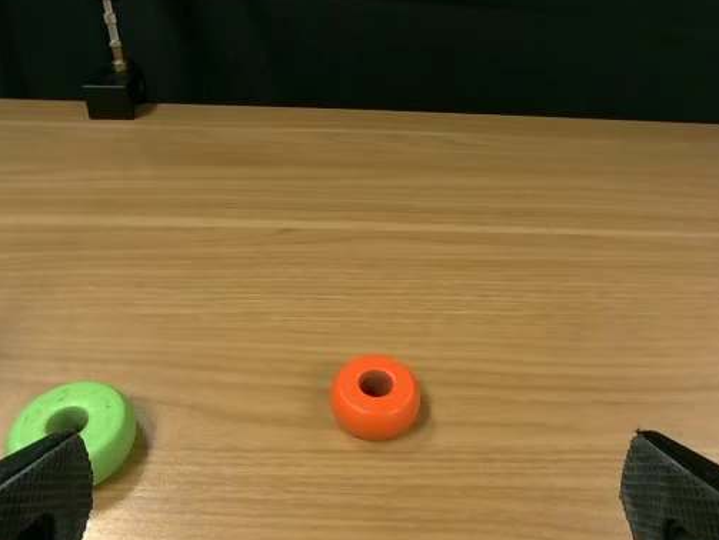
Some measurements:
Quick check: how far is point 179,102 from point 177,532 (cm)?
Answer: Best guess: 61.6 cm.
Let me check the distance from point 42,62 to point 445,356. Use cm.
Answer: Roughly 66.6 cm in a straight line.
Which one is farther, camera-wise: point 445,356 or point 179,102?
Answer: Point 179,102, I'd say.
